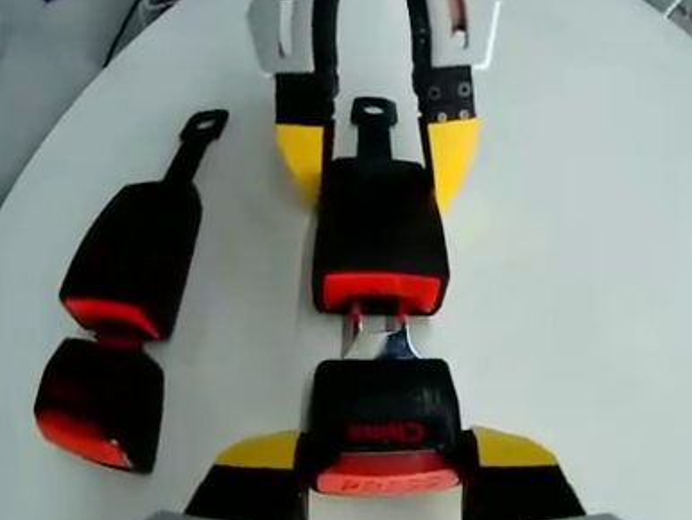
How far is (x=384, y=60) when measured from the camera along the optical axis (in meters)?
0.28

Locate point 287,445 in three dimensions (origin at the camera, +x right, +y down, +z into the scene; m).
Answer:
(-0.016, 0.050, 0.094)

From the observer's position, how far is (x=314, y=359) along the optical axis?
5.74 inches

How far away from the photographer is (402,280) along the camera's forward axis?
13.6 centimetres

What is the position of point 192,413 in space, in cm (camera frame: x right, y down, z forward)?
(-6.1, 6.0, 13.3)

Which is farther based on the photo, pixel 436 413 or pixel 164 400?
pixel 164 400

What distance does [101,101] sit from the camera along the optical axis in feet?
0.85

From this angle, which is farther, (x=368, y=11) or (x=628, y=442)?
(x=368, y=11)

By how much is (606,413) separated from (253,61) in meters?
0.33

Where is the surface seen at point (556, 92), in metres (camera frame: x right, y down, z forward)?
(0.176, -0.144, 0.264)

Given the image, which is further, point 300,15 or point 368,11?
point 368,11

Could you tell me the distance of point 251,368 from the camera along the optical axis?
0.14 m

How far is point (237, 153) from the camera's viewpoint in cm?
21.1

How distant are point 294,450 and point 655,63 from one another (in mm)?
638

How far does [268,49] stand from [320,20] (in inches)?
0.93

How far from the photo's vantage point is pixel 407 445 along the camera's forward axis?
10.3 centimetres

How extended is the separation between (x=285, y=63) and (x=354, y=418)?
0.435 ft

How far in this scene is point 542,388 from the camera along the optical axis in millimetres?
137

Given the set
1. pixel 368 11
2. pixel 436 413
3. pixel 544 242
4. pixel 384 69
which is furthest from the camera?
pixel 368 11

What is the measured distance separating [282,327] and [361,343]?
33 millimetres

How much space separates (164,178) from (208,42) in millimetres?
198

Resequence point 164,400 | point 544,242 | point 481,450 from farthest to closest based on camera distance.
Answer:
point 544,242 > point 164,400 > point 481,450

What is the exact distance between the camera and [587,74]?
0.29 meters
